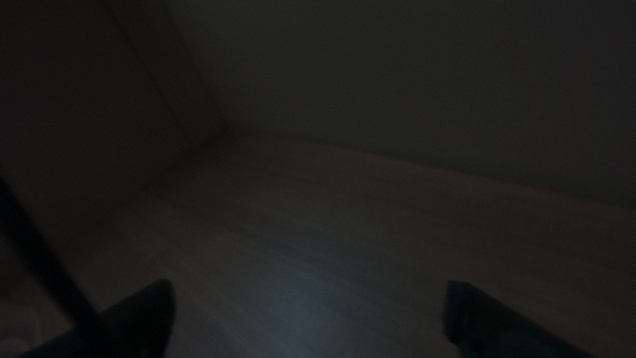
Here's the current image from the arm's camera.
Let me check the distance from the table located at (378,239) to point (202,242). 30.0 cm.
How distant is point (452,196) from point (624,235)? 18.5 cm.
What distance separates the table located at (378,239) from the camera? 44.8 cm.
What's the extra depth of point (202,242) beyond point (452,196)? 8.7 cm.
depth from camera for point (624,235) 35.2 cm.
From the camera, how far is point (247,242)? 51.9 cm.
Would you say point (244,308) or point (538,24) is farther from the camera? Point (244,308).
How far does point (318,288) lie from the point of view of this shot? 41.7 cm.
